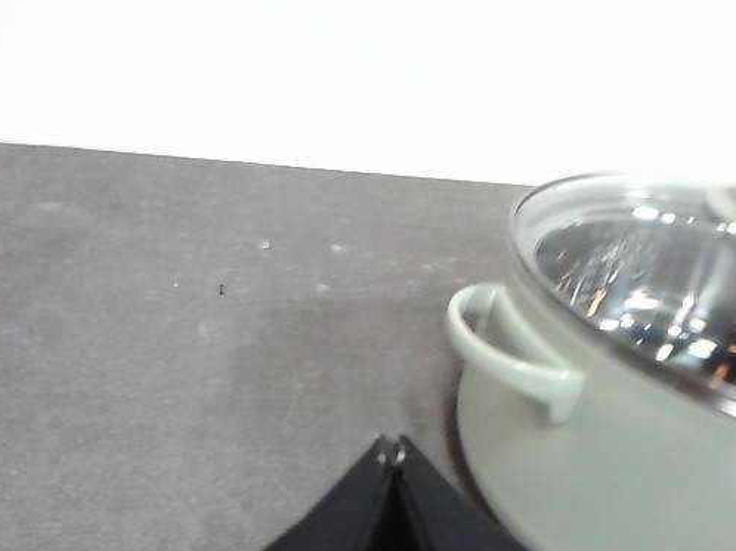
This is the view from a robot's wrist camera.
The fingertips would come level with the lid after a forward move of 283 mm.
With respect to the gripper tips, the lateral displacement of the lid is 204 mm right.
